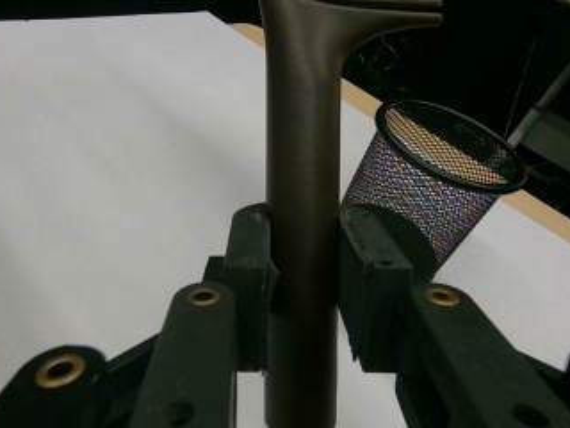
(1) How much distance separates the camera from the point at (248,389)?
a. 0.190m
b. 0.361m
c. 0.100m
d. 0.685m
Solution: a
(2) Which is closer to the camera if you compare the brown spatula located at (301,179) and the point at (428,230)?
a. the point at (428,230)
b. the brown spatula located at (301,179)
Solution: b
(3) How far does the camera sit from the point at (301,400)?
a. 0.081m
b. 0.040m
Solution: a
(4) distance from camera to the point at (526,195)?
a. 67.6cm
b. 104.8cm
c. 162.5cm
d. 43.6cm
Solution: d
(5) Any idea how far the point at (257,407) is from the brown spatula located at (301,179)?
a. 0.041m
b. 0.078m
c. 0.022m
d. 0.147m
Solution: d
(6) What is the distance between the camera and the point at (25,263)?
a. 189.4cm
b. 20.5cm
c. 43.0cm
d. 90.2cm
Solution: b
